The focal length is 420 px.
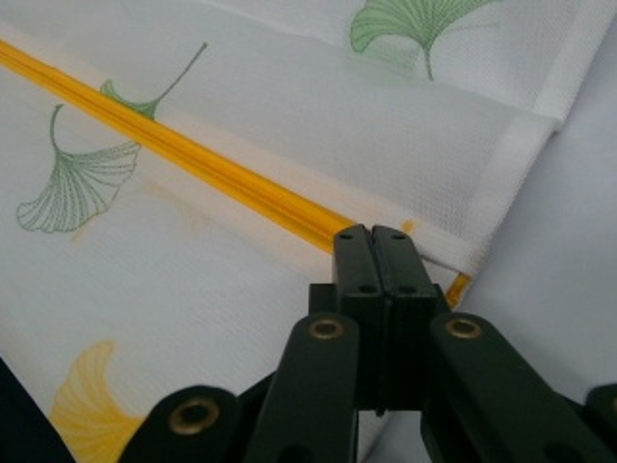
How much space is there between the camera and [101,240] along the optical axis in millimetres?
153

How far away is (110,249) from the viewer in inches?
5.83

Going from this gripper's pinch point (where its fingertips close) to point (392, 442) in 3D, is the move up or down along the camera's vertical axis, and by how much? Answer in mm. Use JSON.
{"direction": "down", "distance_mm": 40}

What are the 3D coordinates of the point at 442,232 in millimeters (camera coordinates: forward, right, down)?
(107, 35, 0)

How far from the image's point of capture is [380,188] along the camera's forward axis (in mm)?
121

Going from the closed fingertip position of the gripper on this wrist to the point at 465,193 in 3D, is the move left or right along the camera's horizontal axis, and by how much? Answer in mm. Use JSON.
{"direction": "right", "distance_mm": 25}

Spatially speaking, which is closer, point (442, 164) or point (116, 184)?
point (442, 164)

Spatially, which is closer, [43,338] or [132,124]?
[43,338]

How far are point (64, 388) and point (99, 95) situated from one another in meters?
0.13

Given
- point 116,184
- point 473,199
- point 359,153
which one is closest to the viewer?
point 473,199

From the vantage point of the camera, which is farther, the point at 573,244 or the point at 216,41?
the point at 216,41

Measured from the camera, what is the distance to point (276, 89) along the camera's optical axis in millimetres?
161

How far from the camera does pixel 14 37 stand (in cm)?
23.2

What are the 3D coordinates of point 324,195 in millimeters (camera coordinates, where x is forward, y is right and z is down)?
(128, 5, -11)

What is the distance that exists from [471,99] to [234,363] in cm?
11.0

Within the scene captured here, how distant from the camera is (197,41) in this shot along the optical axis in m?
0.19

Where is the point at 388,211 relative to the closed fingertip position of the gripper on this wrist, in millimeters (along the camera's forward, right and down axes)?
(5, 7, -12)

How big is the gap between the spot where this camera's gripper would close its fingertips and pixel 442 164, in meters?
0.03

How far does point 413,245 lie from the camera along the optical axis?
92mm

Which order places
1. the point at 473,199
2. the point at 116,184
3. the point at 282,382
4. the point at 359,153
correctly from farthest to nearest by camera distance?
the point at 116,184
the point at 359,153
the point at 473,199
the point at 282,382

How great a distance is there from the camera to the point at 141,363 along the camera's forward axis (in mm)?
116

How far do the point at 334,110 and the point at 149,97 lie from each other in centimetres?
9.2

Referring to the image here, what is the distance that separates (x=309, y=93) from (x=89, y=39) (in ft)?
0.43

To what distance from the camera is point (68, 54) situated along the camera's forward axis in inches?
8.44

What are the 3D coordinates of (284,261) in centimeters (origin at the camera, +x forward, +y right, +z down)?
(11.9, -0.7, 0.8)

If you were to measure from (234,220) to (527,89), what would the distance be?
0.10m
